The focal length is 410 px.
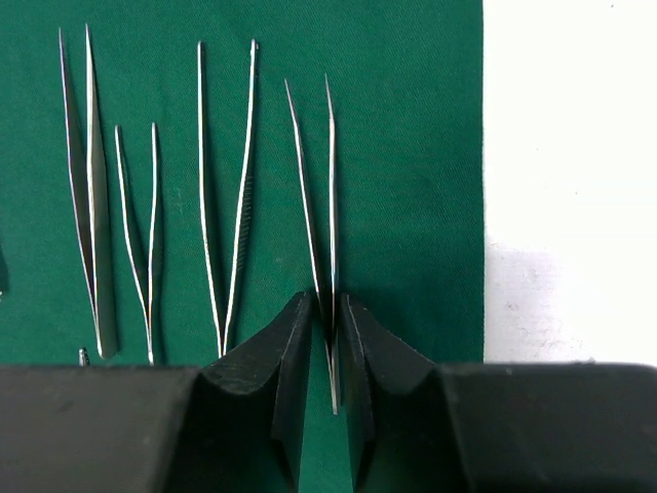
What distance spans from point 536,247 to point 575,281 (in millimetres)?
17

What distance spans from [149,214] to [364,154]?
89 mm

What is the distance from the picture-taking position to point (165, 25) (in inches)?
5.90

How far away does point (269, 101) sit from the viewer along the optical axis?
14.6 centimetres

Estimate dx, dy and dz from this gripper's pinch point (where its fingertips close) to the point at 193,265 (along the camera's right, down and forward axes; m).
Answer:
(-0.050, -0.011, 0.012)

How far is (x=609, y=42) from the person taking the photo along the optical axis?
12.4 centimetres

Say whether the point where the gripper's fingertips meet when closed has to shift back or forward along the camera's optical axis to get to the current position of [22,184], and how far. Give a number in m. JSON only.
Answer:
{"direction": "forward", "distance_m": 0.023}

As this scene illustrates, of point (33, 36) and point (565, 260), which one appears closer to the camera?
point (565, 260)

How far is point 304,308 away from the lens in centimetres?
12.5

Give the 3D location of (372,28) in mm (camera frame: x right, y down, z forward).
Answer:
(15, -73, 136)

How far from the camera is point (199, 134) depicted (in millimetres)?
152

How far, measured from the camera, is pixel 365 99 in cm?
13.9

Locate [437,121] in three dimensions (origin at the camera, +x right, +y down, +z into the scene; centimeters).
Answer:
(3.8, -4.2, 13.6)

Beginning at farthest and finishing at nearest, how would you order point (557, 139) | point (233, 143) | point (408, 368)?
point (233, 143) → point (557, 139) → point (408, 368)

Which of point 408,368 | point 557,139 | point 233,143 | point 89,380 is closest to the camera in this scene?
point 89,380

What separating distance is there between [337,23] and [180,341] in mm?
136

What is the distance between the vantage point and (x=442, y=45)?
0.132m

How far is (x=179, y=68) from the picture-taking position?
0.151 meters

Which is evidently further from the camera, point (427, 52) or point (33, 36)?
point (33, 36)

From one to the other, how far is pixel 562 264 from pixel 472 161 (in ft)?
0.150

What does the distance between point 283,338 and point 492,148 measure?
0.093 m

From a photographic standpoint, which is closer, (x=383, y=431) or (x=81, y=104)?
(x=383, y=431)

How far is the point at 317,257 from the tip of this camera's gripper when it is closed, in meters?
0.014

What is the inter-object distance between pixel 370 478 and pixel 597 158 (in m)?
0.121

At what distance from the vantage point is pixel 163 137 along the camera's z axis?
0.512 ft

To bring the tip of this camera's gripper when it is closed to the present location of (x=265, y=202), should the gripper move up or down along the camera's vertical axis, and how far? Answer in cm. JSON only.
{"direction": "up", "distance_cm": 3.5}

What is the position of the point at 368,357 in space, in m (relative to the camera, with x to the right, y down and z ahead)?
(0.009, 0.024, 0.084)
